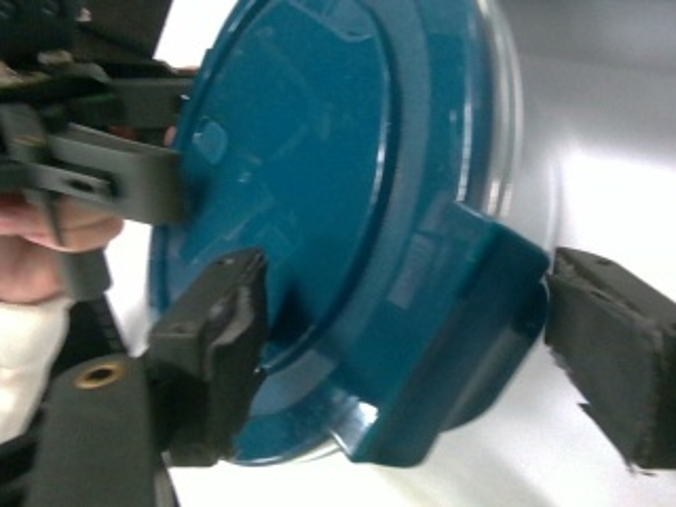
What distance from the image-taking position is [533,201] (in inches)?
5.41

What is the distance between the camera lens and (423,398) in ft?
0.253

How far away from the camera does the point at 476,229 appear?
0.228ft

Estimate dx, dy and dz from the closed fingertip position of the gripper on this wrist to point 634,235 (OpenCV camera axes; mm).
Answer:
(61, -11, 3)

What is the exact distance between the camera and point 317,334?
0.079m

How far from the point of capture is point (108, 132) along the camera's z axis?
0.211 m

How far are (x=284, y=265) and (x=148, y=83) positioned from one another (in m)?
0.150

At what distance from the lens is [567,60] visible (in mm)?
136

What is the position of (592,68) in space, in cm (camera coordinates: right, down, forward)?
(7.5, -5.4, 13.0)

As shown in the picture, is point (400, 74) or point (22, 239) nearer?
point (400, 74)

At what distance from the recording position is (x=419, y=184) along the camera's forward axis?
0.069 m

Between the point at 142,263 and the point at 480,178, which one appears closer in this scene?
the point at 480,178

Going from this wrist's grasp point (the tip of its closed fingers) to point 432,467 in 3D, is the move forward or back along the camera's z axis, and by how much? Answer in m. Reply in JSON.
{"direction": "forward", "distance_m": 0.037}

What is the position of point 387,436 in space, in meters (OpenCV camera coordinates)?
(0.009, 0.031, 0.078)

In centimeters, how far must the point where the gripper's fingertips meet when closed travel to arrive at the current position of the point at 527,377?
5.2

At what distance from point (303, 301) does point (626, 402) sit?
5.5cm

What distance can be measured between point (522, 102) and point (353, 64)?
0.074m

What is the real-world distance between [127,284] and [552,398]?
0.365 metres

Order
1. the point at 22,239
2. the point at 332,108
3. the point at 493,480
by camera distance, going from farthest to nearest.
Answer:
1. the point at 22,239
2. the point at 493,480
3. the point at 332,108

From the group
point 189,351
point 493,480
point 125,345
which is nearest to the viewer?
point 189,351

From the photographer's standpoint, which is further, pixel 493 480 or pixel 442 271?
pixel 493 480

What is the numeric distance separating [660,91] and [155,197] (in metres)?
0.144

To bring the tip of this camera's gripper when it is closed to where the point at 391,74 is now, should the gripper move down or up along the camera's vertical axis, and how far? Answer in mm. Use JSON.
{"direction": "up", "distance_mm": 39}

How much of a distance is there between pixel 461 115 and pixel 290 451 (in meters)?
0.066

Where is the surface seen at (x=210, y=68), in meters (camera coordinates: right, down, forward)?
(-0.044, -0.064, 0.161)

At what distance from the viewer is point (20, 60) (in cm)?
19.3

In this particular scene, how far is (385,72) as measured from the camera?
0.083 m
